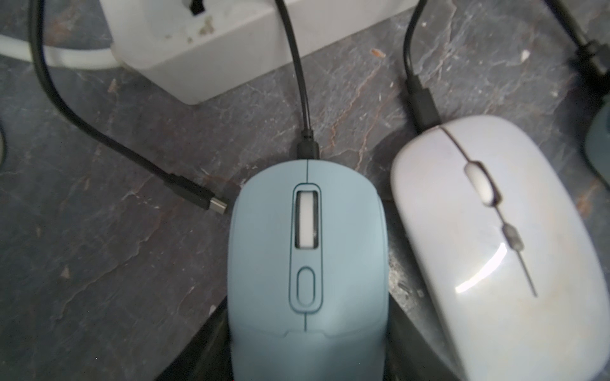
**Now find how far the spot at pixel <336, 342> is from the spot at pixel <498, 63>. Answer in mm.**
127 mm

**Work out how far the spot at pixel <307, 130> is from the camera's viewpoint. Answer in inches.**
3.6 in

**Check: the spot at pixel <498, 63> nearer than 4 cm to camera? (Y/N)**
N

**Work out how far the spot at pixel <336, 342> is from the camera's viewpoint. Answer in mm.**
63 mm

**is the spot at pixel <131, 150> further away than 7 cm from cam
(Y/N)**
Y

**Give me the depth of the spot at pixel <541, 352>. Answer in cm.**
7.1 cm

